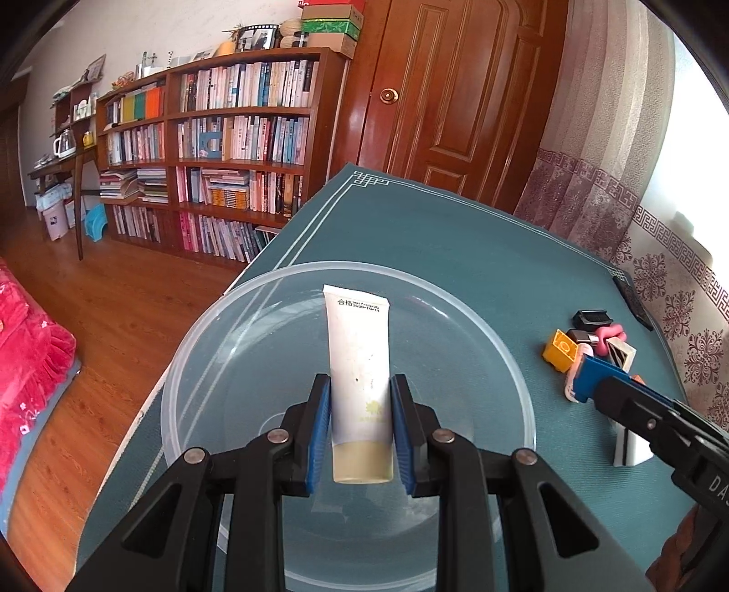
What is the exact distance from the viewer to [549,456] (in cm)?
16.0

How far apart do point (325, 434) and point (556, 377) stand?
240mm

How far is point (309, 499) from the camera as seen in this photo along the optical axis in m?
0.126

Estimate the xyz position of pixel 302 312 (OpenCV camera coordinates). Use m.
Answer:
(-0.044, 0.001, 0.215)

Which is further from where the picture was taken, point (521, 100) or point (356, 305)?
point (521, 100)

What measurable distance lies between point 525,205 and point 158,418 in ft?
3.839

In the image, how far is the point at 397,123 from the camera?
96.3cm

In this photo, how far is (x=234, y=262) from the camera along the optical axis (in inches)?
54.80

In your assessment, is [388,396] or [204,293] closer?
[388,396]

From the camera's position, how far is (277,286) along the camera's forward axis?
0.662 ft

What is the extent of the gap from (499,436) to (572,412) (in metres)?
0.112

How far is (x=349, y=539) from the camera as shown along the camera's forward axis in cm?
11.2

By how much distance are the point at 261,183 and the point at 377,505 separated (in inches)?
50.07

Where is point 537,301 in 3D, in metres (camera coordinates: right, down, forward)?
(0.227, -0.013, 0.305)

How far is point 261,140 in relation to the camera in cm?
98.0

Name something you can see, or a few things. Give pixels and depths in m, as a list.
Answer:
- wide round bowl (510,364): 0.177 m
- white tube (358,360): 0.117 m
- green table cover (456,237): 0.382 m

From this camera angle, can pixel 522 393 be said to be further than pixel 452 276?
No

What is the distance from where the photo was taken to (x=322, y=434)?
0.091 metres
